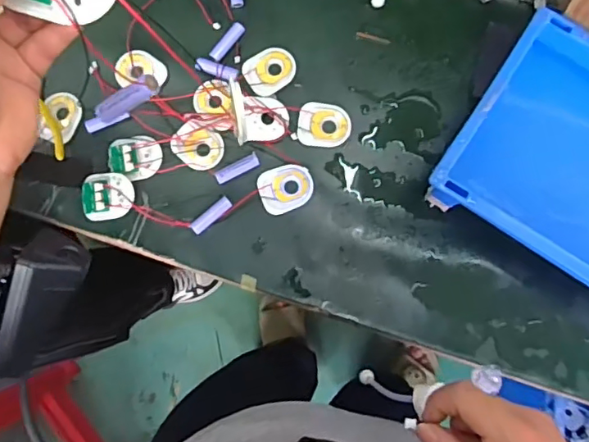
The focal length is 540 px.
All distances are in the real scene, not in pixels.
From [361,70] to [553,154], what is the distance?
0.737ft

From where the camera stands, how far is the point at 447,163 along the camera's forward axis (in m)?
0.508

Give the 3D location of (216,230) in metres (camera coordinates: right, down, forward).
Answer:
(-0.088, 0.008, 0.594)

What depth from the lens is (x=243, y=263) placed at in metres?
0.594

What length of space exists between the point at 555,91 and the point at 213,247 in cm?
39.5

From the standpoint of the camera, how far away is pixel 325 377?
1.294 metres

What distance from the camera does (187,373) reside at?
1.374 m

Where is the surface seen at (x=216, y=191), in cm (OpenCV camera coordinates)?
(-8.8, -3.5, 58.9)

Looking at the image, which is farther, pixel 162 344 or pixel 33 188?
pixel 162 344

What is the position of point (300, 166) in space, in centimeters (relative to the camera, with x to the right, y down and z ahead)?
(0.5, -6.4, 59.4)

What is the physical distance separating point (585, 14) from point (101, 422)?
1.292m

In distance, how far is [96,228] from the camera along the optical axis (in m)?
0.606

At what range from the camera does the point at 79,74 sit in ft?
2.002

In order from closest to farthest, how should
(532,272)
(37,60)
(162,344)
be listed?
(37,60) → (532,272) → (162,344)

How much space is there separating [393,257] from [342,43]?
253 millimetres

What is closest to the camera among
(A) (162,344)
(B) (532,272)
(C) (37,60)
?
(C) (37,60)

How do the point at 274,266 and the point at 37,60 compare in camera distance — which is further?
the point at 274,266

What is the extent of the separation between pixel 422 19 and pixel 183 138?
32.0cm

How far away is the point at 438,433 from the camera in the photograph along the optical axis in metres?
0.333

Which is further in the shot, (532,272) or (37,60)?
(532,272)

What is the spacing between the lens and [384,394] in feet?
1.913

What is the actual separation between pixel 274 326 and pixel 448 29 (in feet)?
2.945

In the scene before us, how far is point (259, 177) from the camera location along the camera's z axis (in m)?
0.592
